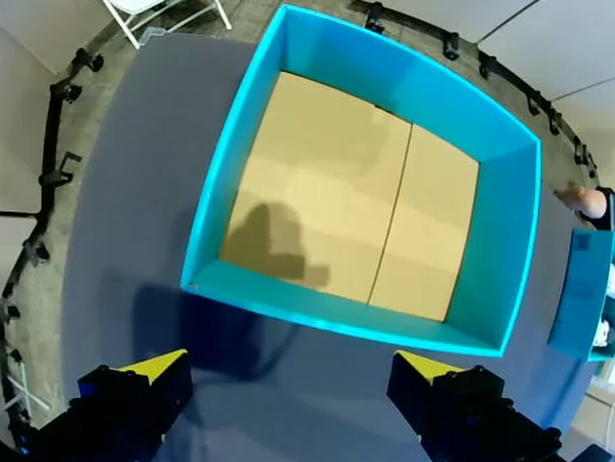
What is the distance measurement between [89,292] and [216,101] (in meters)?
0.332

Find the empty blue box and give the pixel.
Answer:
[362, 316]

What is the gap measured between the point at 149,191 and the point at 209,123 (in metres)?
0.123

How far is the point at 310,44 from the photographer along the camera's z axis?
0.282 meters

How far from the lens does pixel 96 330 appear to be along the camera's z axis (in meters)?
0.315

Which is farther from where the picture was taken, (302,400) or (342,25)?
(302,400)

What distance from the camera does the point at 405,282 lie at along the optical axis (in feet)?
1.269

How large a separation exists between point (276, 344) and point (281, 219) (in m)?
0.170

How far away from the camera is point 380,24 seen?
1.182 metres

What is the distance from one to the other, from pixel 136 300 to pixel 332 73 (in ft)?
1.336

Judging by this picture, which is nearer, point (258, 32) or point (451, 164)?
point (451, 164)

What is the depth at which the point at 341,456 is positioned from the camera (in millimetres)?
377

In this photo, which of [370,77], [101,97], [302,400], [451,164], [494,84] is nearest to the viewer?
[370,77]

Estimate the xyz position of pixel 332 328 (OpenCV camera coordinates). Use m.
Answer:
(0.022, 0.083, 0.230)

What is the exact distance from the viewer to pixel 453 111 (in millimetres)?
315

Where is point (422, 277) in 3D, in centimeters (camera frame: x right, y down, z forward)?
(17.2, 6.7, 39.2)

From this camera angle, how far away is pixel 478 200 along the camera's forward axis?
401 millimetres

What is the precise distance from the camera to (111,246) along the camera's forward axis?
0.323 m
